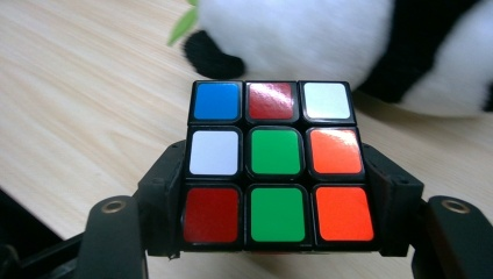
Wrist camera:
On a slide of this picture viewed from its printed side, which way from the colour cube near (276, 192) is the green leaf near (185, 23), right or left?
Left.
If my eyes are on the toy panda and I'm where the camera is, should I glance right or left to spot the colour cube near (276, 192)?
Left.
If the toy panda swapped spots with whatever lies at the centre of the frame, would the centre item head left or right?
Right.
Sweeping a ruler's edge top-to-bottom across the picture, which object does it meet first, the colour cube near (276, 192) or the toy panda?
The toy panda.
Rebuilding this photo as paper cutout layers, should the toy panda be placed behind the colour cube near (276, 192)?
Yes.
